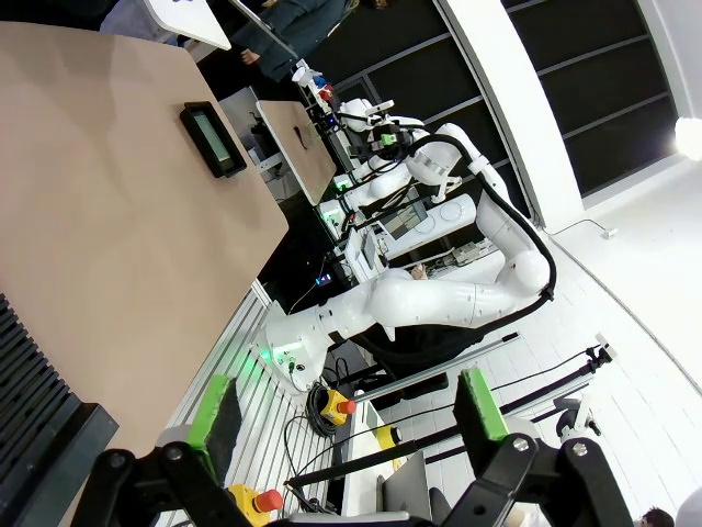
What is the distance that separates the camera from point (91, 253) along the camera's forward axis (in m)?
0.404

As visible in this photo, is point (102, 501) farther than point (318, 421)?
No

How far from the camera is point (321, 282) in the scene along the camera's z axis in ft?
8.274

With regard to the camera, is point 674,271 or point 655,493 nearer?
point 655,493

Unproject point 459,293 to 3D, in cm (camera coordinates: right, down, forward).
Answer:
(24.4, 5.4, 87.0)

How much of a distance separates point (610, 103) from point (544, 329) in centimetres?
319.5

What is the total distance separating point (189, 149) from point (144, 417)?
543 millimetres

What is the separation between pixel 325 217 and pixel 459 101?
322.6 centimetres

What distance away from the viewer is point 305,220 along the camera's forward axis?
203.4 cm

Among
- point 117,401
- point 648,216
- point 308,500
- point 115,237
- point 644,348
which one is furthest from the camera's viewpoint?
point 648,216

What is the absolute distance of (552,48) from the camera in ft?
12.404

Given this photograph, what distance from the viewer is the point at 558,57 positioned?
12.540 feet

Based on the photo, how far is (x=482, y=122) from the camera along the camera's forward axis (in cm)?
441.8

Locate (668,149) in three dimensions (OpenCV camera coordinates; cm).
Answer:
(455.2, -171.0, 419.3)

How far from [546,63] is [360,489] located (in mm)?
4790

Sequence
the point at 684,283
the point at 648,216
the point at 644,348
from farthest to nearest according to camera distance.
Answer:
the point at 648,216 > the point at 684,283 > the point at 644,348

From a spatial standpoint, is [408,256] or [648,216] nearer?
[648,216]

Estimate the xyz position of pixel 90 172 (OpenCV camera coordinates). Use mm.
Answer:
(-350, -130, 445)

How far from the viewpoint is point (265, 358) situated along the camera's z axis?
3.029 ft

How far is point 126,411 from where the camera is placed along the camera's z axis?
36.0 cm

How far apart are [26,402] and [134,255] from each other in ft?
0.913

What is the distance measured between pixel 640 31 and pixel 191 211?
18.887 feet

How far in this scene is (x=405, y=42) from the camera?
4.008 m
